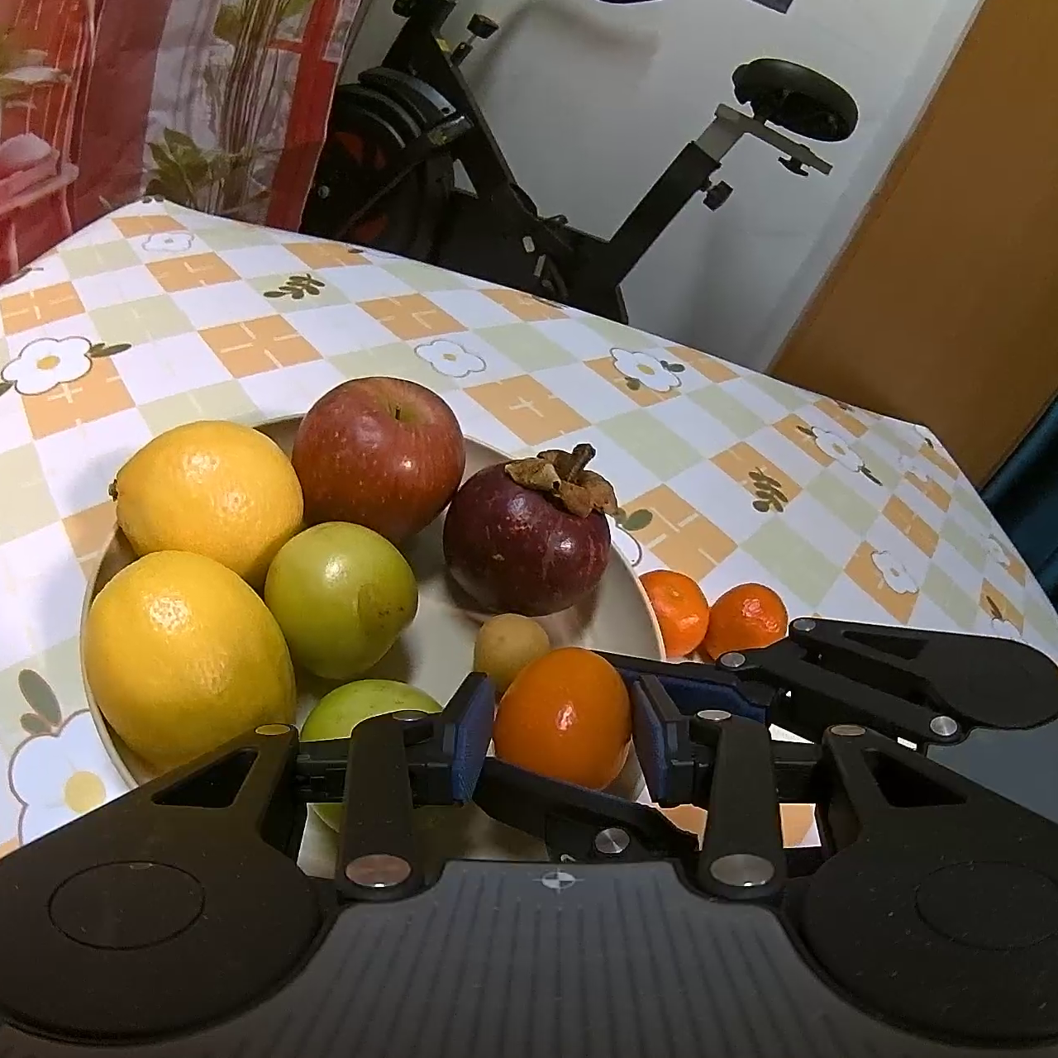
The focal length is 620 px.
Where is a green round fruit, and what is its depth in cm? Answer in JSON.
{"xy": [340, 589], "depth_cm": 16.1}
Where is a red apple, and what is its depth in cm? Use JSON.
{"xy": [376, 451], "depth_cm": 19.3}
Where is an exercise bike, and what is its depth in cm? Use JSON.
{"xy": [408, 119], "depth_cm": 89.6}
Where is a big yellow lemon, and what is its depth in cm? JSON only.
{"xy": [183, 656], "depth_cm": 12.4}
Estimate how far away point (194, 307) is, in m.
0.30
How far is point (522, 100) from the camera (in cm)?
108.2
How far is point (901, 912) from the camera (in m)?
0.05
